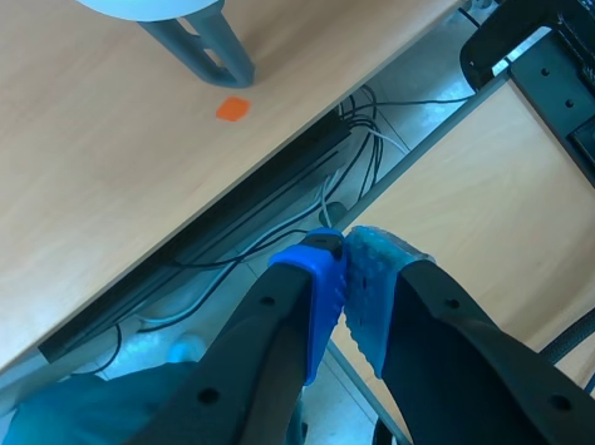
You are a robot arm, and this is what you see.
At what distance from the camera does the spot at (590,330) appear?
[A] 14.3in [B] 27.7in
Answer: [A]
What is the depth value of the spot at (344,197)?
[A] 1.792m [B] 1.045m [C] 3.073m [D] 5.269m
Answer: [B]
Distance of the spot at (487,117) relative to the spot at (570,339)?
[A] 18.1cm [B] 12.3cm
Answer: [A]
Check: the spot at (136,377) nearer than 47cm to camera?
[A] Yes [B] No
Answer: [B]
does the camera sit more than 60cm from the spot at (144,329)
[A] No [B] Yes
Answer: [B]
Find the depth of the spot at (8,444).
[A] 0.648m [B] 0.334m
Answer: [A]
